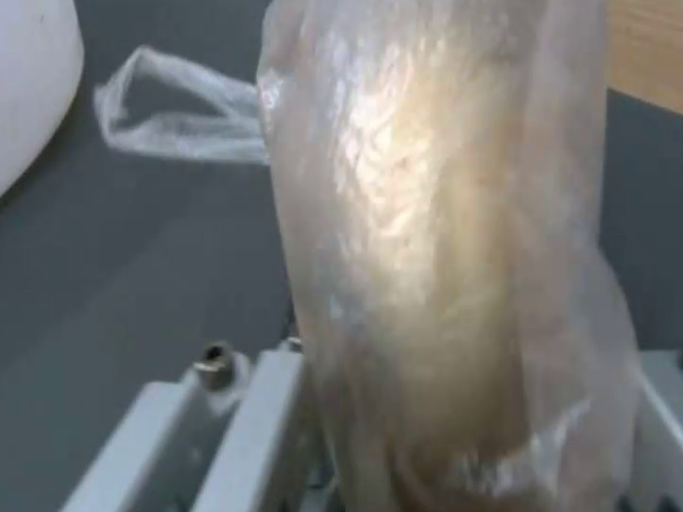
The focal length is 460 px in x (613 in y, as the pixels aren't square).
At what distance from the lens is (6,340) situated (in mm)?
146

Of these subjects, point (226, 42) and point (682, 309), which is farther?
point (226, 42)

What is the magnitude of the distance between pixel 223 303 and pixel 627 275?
0.124 metres

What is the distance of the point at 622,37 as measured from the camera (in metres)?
0.203

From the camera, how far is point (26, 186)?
18.3cm

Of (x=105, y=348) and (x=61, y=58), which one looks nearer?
(x=105, y=348)

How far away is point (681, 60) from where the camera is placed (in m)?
0.190

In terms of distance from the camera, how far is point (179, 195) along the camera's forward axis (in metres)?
0.172

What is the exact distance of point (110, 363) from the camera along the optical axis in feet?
0.454

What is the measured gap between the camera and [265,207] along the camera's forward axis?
0.165 meters

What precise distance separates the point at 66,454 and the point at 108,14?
0.618 feet

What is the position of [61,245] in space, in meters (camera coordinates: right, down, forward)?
(-0.093, -0.003, 0.165)

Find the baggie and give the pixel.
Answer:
(442, 231)

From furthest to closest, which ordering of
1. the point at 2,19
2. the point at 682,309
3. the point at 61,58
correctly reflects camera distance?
1. the point at 61,58
2. the point at 2,19
3. the point at 682,309

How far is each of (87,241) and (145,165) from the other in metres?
0.031

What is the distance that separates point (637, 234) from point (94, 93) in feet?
0.724

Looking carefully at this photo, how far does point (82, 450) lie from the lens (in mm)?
126

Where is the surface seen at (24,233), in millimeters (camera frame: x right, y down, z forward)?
(-108, -6, 169)
